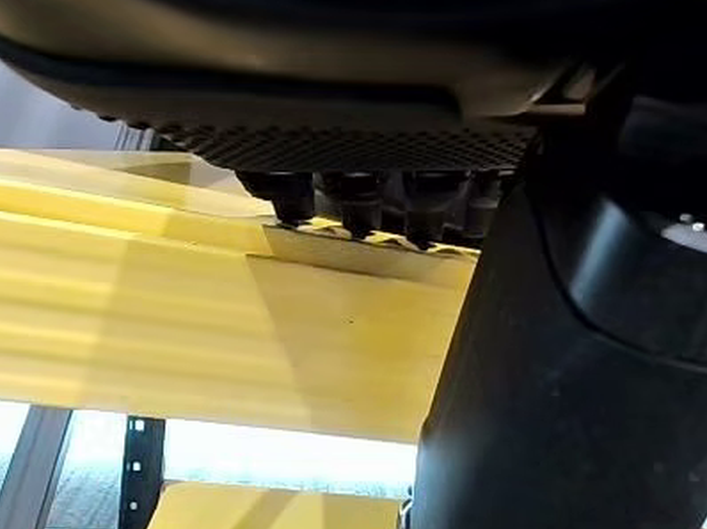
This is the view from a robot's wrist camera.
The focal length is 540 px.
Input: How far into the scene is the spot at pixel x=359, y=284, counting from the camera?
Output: Around 11.5 cm.
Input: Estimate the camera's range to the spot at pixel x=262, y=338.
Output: Around 11.7 cm.
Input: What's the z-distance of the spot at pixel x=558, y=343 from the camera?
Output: Around 6.1 cm.
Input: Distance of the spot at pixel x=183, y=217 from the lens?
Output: Around 11.1 cm.
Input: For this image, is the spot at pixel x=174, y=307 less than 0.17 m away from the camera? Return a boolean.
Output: True
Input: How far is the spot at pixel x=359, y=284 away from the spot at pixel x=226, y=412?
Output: Around 4.3 cm.
